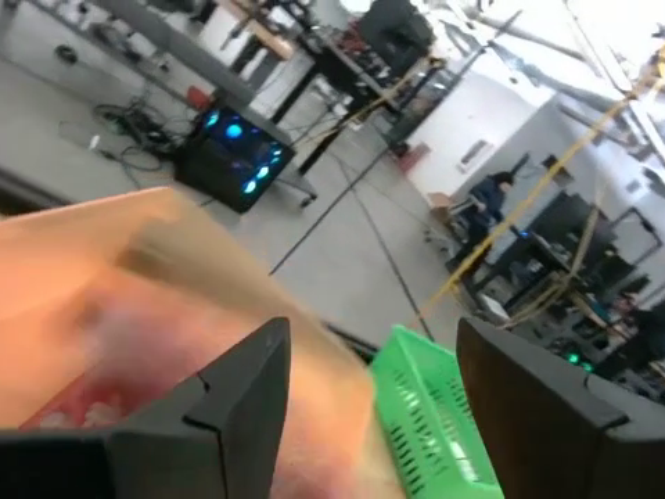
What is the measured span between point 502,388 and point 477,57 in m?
5.77

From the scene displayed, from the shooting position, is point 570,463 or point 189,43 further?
point 189,43

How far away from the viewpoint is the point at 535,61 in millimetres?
4900

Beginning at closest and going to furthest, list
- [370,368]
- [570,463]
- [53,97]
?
1. [570,463]
2. [370,368]
3. [53,97]

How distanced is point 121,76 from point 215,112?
0.93 meters

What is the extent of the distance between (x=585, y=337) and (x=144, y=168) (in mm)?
3936

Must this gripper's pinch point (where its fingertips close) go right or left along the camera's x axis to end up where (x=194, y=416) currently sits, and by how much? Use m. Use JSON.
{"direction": "left", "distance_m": 0.029}

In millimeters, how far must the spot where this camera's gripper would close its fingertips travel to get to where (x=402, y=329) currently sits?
313

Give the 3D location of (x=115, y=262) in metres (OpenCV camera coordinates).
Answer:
(-0.136, 0.008, 0.281)

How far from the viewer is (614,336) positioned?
3.93 m

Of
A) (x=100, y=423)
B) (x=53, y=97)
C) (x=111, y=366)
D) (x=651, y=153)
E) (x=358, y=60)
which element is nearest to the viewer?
(x=100, y=423)

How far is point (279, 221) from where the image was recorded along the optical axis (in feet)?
9.07

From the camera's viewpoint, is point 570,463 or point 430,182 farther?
point 430,182

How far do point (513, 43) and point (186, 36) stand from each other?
4098 millimetres

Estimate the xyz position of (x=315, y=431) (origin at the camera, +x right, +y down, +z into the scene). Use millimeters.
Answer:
(-11, 110, 270)

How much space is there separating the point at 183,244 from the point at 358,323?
2243mm

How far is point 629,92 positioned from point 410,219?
7.722 feet

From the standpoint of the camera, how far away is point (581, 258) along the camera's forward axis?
403.2 cm

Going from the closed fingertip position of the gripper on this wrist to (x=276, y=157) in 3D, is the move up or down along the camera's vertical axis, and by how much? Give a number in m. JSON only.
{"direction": "up", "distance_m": 0.507}

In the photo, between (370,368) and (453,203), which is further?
(453,203)

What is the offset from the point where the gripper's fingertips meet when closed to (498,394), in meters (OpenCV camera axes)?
(0.022, 0.008, -0.024)

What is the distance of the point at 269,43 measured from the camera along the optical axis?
7.281 ft

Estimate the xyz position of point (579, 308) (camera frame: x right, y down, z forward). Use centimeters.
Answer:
(223.5, 53.3, 403.0)

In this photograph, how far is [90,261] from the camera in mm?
256

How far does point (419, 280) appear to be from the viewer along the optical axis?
12.483ft

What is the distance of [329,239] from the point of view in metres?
3.13

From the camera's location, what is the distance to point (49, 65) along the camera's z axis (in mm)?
2213
